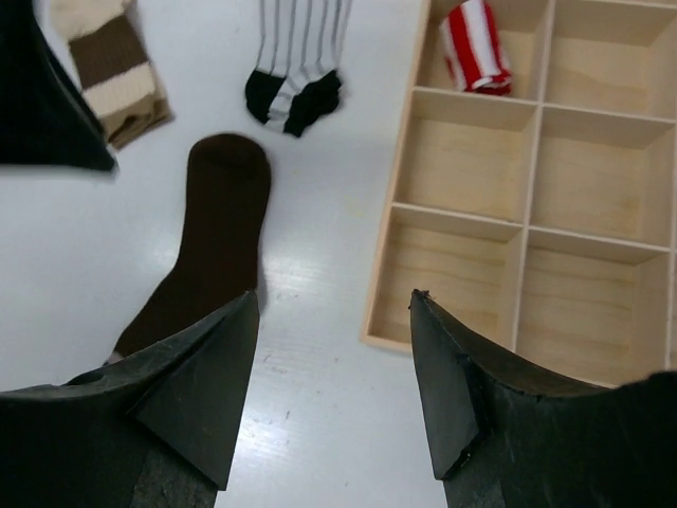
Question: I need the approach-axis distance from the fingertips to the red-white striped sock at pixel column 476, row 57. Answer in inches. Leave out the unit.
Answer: 11.0

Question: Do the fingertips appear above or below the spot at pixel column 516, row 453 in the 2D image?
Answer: above

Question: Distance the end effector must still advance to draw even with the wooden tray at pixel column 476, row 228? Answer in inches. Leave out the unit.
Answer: 6.2

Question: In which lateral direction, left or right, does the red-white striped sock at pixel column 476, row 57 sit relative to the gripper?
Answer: right

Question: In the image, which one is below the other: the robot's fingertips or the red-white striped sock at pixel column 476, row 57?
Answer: the robot's fingertips

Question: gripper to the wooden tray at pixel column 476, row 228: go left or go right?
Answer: right

